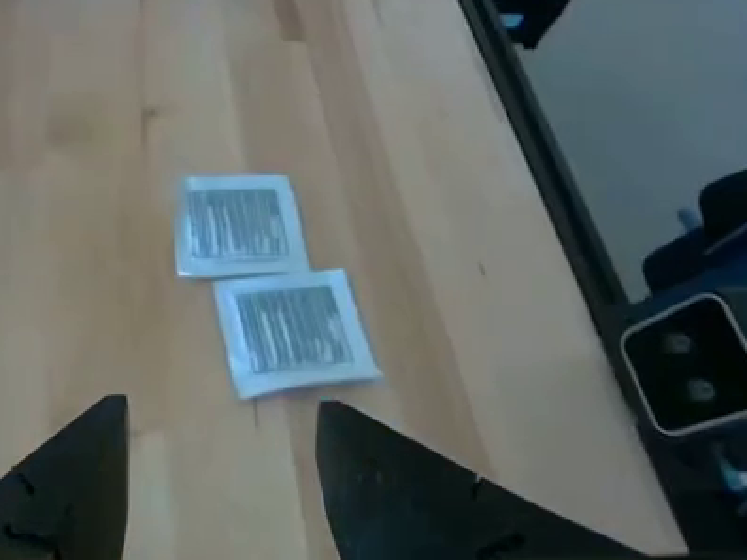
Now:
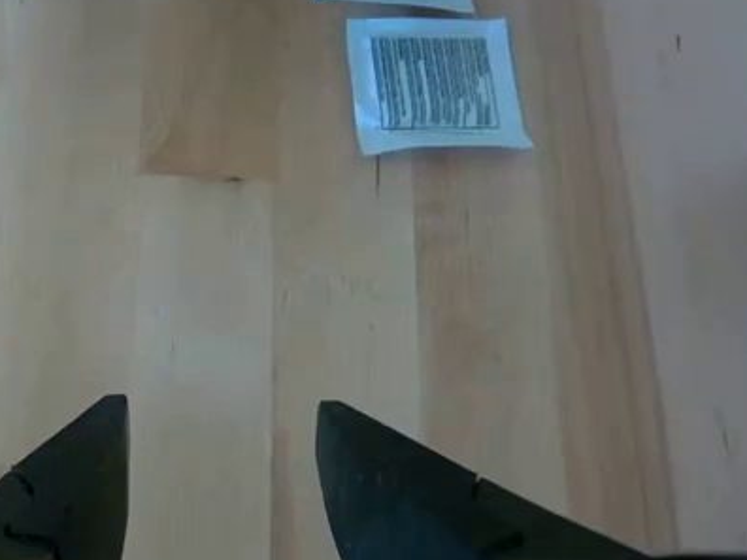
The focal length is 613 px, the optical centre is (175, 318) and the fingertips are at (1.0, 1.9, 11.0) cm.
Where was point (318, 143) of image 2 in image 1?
[201, 394]
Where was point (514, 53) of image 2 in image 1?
[355, 294]
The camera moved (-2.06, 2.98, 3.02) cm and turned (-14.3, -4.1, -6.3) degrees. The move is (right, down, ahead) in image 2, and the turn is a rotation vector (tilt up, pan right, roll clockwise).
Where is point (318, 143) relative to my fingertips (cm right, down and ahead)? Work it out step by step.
Match in image 1: (201, 394)
Lens distortion: small
Without the rotation = (201, 394) rotated by (14.3, 4.1, 6.3) degrees = (245, 245)
Disparity in y = 245 - 143 = 102 px
Pixels from centre = 245 - 318 = -73 px
Depth = (focal length * move down - pixels from centre * move ahead) / disparity = (613 * 2.98 - (-73) * 3.02) / 102 = (1826.74 - (-220.46)) / 102 = 2047.2 / 102 = 20.1 cm
Right of the camera = (x - centre x) * depth / focal length = (318 - 175) * 20.1 / 613 = 4.7 cm
Down from the camera = (y - centre y) * depth / focal length = (143 - 318) * 20.1 / 613 = -5.7 cm
Offset = (right, down, depth) - fingertips = (4.7, -5.7, 20.1) - (1.0, 1.9, 11.0) = (3.7, -7.6, 9.1) cm
Between the fingers? no
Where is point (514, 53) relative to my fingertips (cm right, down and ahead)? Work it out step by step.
Match in image 1: (355, 294)
Lens distortion: small
Without the rotation = (355, 294) rotated by (14.3, 4.1, 6.3) degrees = (422, 158)
Disparity in y = 158 - 53 = 105 px
Pixels from centre = 158 - 318 = -160 px
Depth = (focal length * move down - pixels from centre * move ahead) / disparity = (613 * 2.98 - (-160) * 3.02) / 105 = (1826.74 - (-483.2)) / 105 = 2309.94 / 105 = 22.0 cm
Right of the camera: about 12.3 cm
Down from the camera: about -9.6 cm
Offset = (right, down, depth) - fingertips = (12.3, -9.6, 22.0) - (1.0, 1.9, 11.0) = (11.3, -11.5, 11.0) cm
Between the fingers? no
